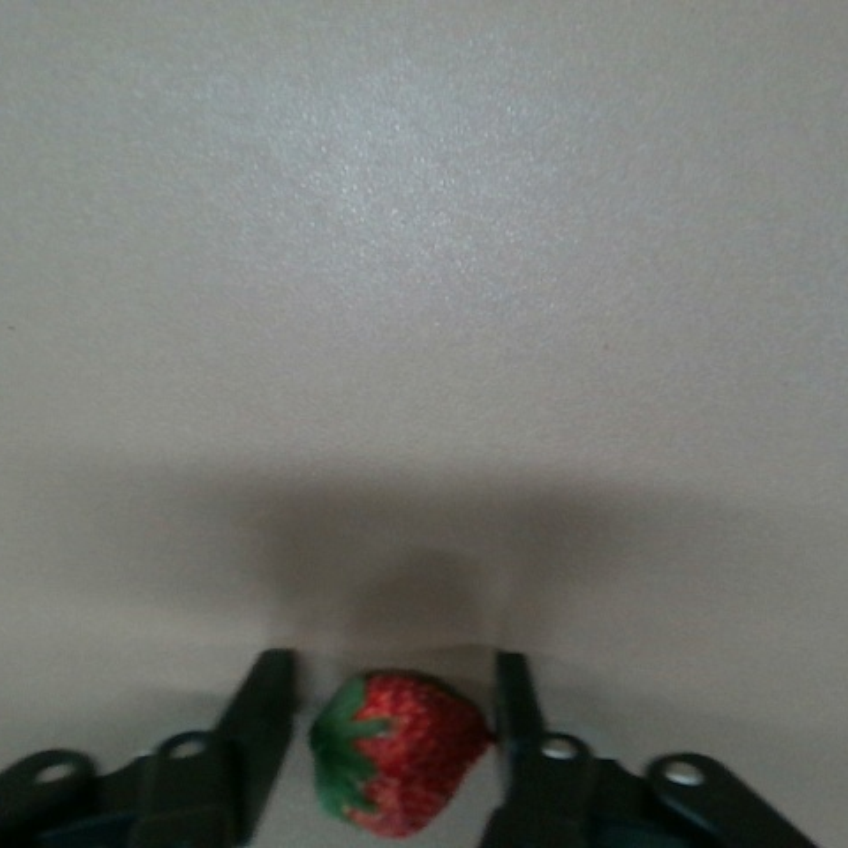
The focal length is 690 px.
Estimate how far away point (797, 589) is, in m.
0.152
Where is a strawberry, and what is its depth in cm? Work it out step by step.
Location: (398, 737)
Endpoints: (328, 705), (452, 794)
Size in pixels = sqrt((452 - 328)^2 + (794 - 705)^2) = 153 px
Real size ≈ 3.0 cm
Distance = focal length * real size / size in pixels = 690 * 3.0 / 153 = 13.5 cm
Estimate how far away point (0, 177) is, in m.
0.141
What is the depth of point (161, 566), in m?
0.150
